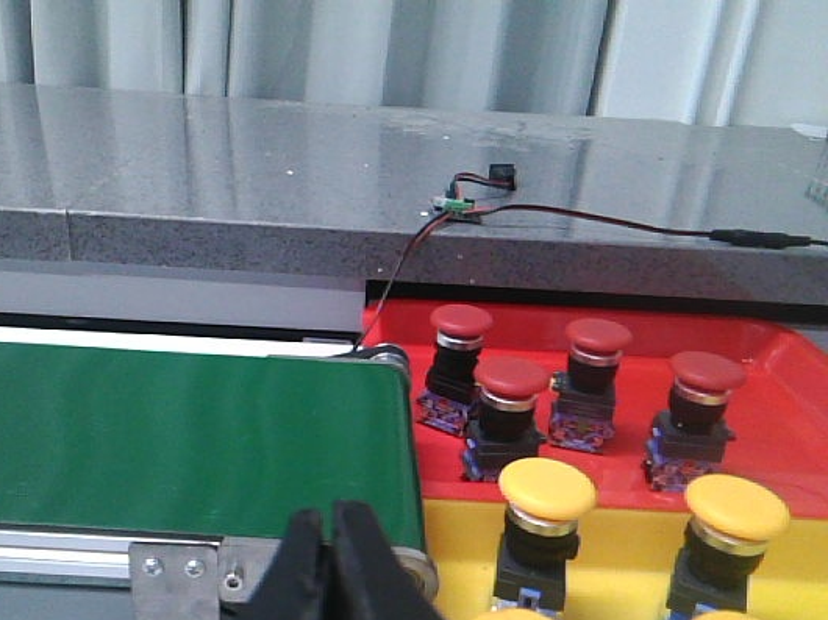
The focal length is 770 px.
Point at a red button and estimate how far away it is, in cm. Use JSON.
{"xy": [461, 320], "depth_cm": 45.7}
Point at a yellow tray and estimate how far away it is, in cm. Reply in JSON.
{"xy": [617, 577], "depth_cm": 37.6}
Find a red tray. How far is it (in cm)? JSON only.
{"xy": [777, 414], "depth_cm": 52.4}
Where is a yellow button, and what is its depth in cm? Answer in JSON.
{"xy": [544, 488], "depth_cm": 30.8}
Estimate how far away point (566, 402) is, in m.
0.461
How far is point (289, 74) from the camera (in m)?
1.112
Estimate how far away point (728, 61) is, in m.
1.092
